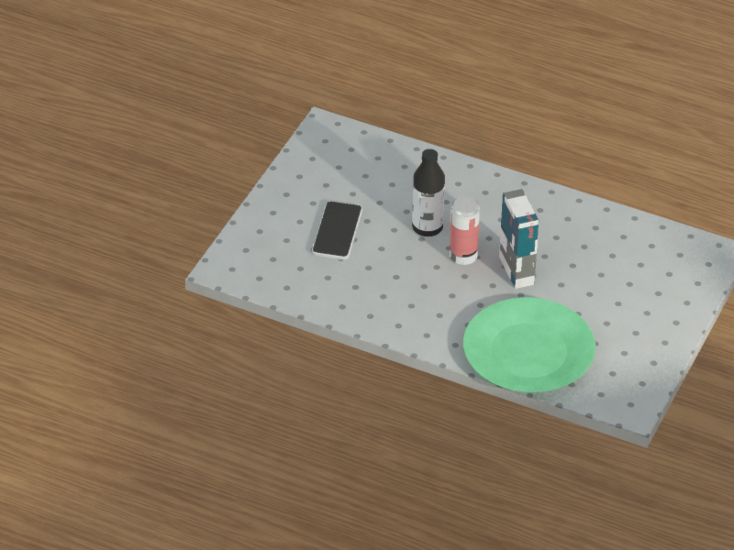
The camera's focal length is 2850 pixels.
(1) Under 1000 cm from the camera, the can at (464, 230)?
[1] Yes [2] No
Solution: 1
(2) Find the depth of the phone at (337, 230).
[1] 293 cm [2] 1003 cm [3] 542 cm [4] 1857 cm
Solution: 3
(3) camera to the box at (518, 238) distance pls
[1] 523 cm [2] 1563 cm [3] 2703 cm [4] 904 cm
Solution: 1
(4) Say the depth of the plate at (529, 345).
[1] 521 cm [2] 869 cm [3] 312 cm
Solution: 1
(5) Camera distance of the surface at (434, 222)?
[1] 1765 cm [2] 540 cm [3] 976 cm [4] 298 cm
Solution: 2
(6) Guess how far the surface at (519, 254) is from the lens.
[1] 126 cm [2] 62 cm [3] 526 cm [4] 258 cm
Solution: 3
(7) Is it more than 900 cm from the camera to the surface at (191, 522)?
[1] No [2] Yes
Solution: 1
